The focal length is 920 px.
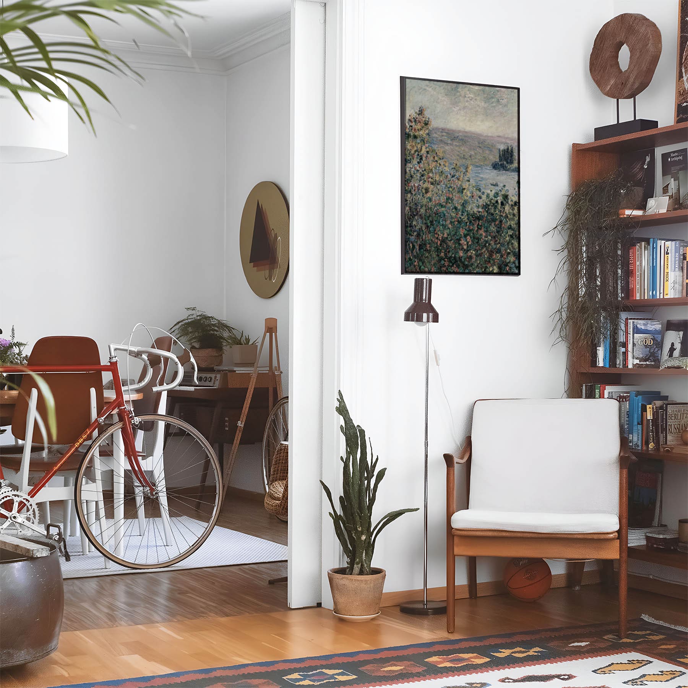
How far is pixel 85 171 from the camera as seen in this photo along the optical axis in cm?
657

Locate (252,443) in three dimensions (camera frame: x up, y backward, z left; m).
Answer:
(-0.66, -6.11, 0.61)

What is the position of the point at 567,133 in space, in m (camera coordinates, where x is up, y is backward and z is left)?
(0.92, -4.03, -0.98)

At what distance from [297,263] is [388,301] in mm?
383

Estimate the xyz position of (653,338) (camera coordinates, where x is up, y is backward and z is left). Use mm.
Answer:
(23, -3840, -1289)

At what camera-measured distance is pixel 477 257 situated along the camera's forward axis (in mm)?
3809

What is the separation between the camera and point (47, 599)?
269cm

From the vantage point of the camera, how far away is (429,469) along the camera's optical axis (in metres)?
3.69

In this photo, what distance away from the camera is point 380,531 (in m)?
3.46

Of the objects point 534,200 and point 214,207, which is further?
point 214,207

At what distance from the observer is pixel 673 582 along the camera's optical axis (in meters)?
3.77

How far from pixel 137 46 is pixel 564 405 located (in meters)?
2.96

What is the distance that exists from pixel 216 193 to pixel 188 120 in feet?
1.91

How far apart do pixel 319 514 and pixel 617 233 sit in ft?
5.53

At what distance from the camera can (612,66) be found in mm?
3955

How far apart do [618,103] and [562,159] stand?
0.34 m

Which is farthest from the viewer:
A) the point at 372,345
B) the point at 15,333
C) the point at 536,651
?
the point at 15,333

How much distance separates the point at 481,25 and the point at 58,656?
2895mm

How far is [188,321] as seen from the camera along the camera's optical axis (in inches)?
266

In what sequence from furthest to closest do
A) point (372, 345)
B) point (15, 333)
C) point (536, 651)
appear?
point (15, 333), point (372, 345), point (536, 651)

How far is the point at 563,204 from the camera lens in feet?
13.2

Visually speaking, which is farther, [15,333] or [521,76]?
[15,333]

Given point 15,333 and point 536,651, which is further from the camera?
point 15,333
